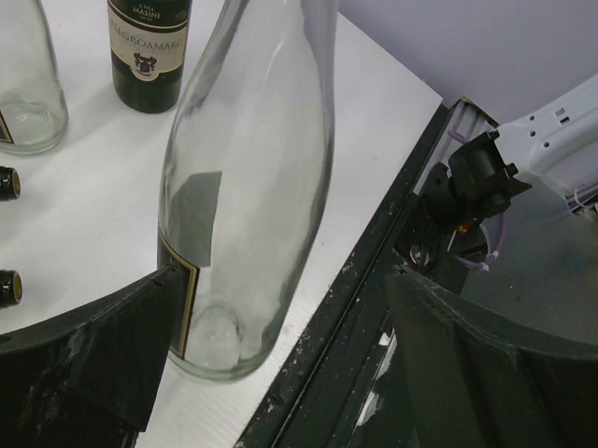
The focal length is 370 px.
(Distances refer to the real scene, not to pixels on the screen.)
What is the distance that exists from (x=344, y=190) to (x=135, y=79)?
282mm

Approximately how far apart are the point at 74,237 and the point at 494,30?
689mm

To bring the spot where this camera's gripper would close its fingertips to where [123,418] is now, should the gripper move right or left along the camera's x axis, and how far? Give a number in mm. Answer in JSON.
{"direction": "left", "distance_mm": 44}

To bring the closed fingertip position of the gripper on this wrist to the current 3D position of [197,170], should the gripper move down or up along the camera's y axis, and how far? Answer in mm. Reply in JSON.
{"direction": "up", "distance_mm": 42}

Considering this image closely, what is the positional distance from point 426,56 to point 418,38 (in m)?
0.036

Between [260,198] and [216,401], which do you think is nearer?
[260,198]

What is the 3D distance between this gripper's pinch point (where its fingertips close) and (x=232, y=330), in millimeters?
69

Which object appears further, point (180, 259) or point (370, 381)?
point (370, 381)

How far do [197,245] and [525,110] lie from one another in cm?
71.7

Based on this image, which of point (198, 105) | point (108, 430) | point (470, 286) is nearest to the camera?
point (108, 430)

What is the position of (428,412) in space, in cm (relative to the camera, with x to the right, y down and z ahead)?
(3.7, 5.3, 10.4)

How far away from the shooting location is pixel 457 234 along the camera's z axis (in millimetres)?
545

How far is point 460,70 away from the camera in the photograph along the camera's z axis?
0.673 metres

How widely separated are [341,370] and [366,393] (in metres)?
0.037

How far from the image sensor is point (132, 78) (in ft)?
1.263

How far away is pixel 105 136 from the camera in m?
0.400

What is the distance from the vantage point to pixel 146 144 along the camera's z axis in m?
0.415

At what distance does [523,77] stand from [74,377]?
763 mm

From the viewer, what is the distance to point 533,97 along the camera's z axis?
645mm

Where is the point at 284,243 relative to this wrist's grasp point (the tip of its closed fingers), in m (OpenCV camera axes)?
(-0.001, -0.012, 0.020)

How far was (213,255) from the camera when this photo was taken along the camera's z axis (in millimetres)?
163

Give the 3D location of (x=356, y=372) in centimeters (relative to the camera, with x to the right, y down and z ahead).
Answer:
(6.0, 15.8, 39.8)

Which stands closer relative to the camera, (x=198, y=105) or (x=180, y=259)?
(x=198, y=105)

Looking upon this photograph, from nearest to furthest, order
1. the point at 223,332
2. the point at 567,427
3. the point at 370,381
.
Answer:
1. the point at 567,427
2. the point at 223,332
3. the point at 370,381

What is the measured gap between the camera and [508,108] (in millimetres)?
677

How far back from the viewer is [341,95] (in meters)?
0.580

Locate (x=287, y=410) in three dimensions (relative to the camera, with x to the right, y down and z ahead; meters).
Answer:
(-0.014, 0.178, 0.357)
